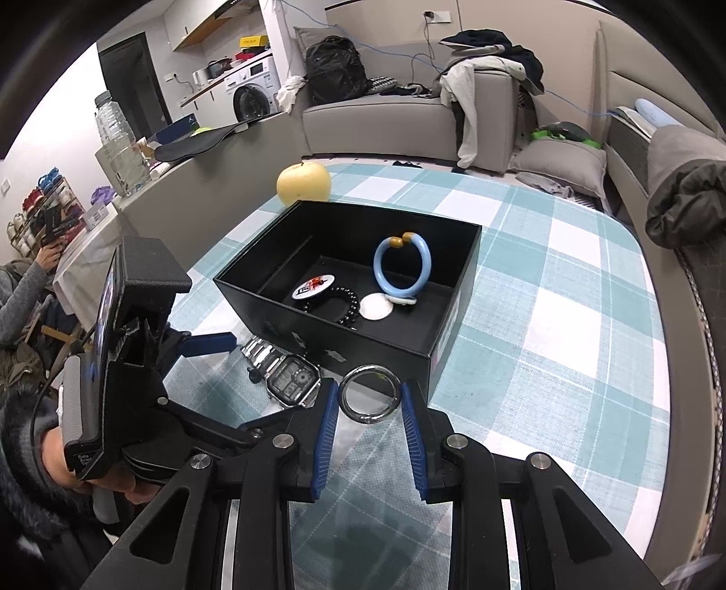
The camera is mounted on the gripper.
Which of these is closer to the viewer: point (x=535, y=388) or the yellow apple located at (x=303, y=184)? point (x=535, y=388)
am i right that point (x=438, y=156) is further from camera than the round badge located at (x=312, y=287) yes
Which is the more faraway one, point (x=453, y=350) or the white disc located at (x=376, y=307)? the white disc located at (x=376, y=307)
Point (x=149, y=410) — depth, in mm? ~105 mm
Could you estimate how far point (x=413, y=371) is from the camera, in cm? ~14.2 cm
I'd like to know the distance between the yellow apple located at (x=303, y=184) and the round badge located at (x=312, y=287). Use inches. ~6.5 in
